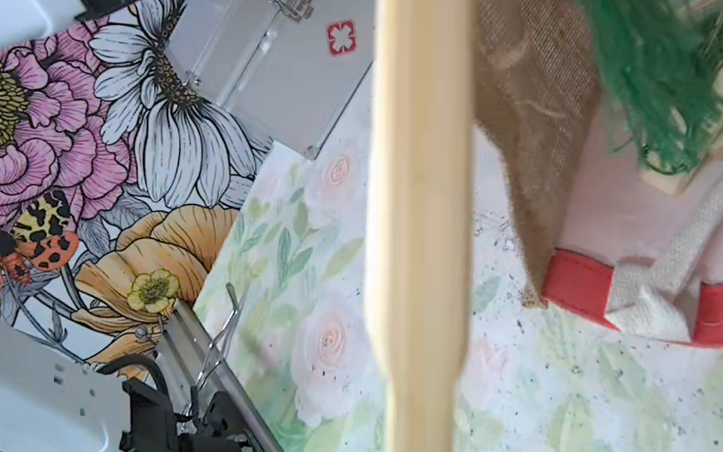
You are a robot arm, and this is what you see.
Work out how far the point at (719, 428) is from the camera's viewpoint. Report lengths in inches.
About 10.1 in from the camera.
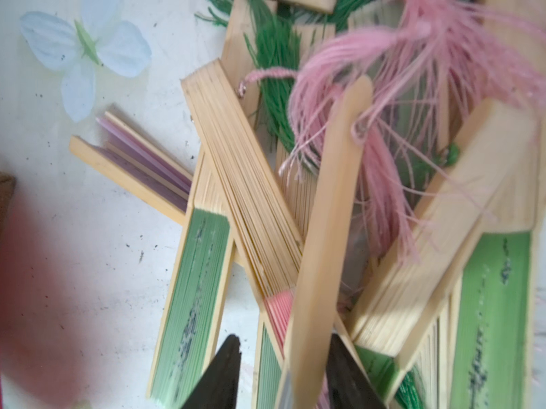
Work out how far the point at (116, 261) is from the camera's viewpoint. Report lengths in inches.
About 7.6 in from the camera.
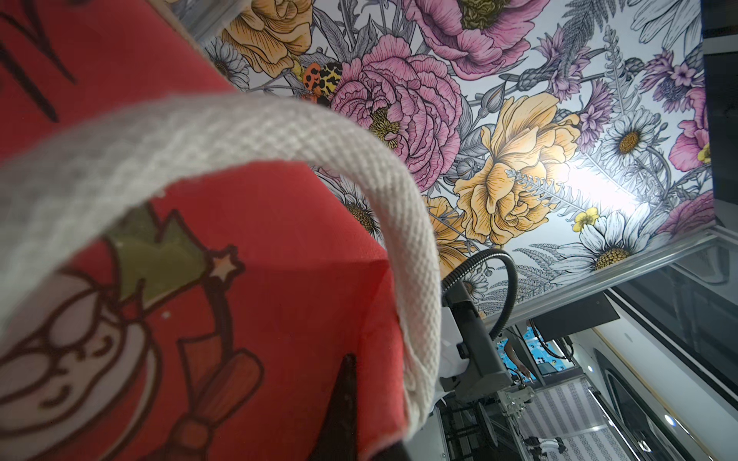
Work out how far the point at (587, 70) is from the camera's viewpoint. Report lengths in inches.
About 21.8 in from the camera.
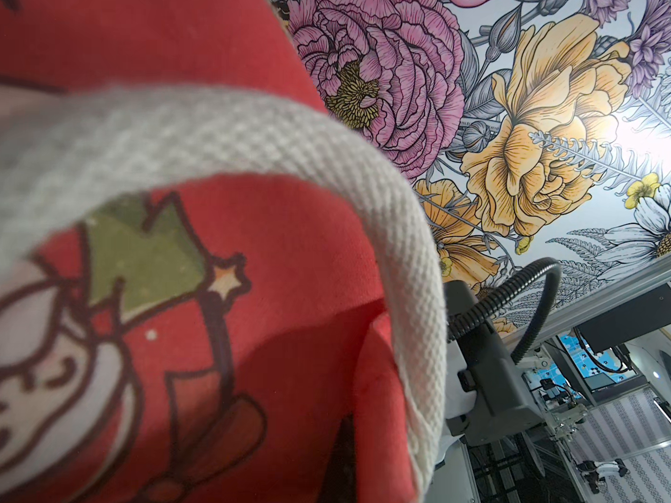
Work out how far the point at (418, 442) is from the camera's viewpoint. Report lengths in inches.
About 3.2 in from the camera.
